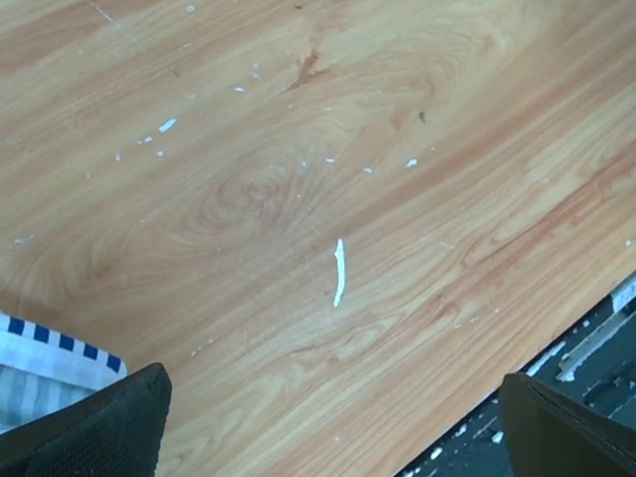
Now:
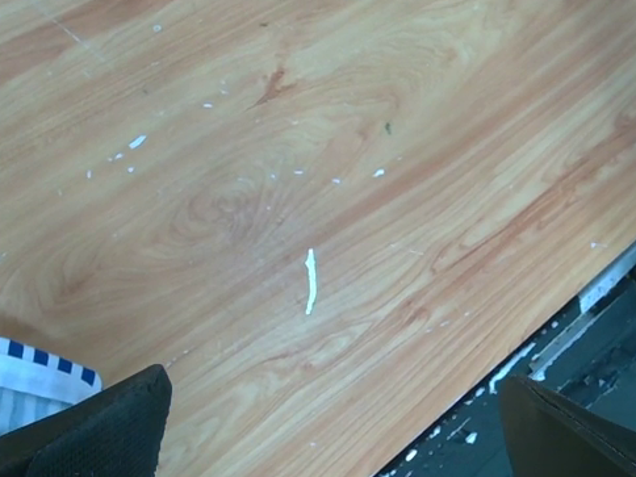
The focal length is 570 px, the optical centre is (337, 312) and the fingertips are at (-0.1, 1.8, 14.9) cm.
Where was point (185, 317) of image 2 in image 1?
[212, 305]
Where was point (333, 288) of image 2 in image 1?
[362, 280]
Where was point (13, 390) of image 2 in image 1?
[38, 376]
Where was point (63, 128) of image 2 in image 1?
[93, 109]
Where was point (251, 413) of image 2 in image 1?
[276, 405]
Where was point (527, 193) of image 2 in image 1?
[562, 188]
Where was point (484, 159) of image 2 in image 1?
[520, 151]
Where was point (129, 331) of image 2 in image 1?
[155, 318]
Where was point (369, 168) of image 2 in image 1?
[402, 158]
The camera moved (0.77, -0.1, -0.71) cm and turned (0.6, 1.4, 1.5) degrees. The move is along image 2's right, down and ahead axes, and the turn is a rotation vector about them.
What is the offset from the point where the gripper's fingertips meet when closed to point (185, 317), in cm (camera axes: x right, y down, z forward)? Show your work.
Same point in image 1: (212, 305)
Lens distortion: small
Without the rotation = (212, 305) rotated by (-0.6, -1.4, -1.5) degrees = (197, 314)
Shift in x = 197 - 185 = 12 px
Pixels from centre = 197 - 337 = -140 px
Depth = (focal length * move right - pixels from centre * move ahead) / shift = (570 * 0.77 - (-140) * (-0.71)) / 12 = (438.9 - 99.4) / 12 = 339.5 / 12 = 28.3 cm
Right of the camera = (x - centre x) * depth / focal length = (185 - 337) * 28.3 / 570 = -7.5 cm
Down from the camera = (y - centre y) * depth / focal length = (317 - 312) * 28.3 / 570 = 0.2 cm
Offset = (right, down, depth) - fingertips = (-7.5, 0.2, 28.3) - (-0.1, 1.8, 14.9) = (-7.4, -1.6, 13.4) cm
Would closing now pinch that exact spot? no
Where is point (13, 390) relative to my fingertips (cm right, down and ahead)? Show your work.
Same point in image 1: (38, 376)
Lens distortion: small
Without the rotation = (38, 376) rotated by (-0.6, -1.4, -1.5) degrees = (21, 391)
Shift in x = 21 - 13 = 8 px, too small to triangulate
Depth ~ 22.5 cm
Right of the camera = (x - centre x) * depth / focal length = (13 - 337) * 22.5 / 570 = -12.8 cm
Down from the camera = (y - centre y) * depth / focal length = (390 - 312) * 22.5 / 570 = 3.1 cm
Offset = (right, down, depth) - fingertips = (-12.8, 3.1, 22.5) - (-0.1, 1.8, 14.9) = (-12.7, 1.3, 7.6) cm
Would closing now pinch that exact spot? no
